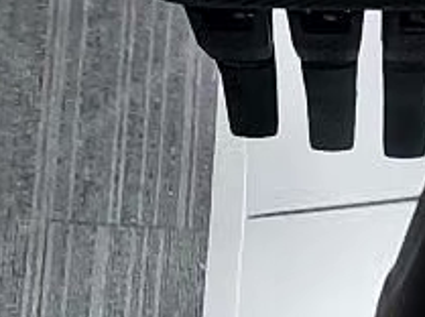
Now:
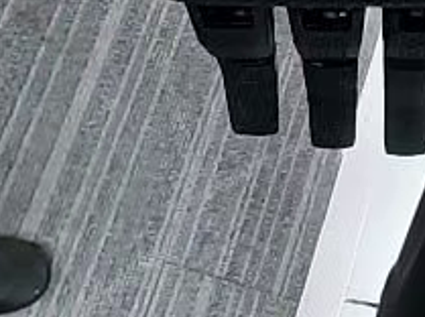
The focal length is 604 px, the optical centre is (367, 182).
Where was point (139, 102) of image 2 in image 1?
out of view
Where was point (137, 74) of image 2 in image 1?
out of view
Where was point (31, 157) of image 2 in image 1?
out of view
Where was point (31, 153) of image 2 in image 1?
out of view
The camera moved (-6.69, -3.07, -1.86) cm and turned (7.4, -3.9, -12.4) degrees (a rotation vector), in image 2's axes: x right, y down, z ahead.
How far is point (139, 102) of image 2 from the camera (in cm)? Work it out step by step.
Same point in image 1: out of view, so can't triangulate
Depth by eye ≈ 59.5 cm
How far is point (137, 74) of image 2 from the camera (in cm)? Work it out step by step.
Same point in image 1: out of view, so can't triangulate
Depth by eye ≈ 59.5 cm
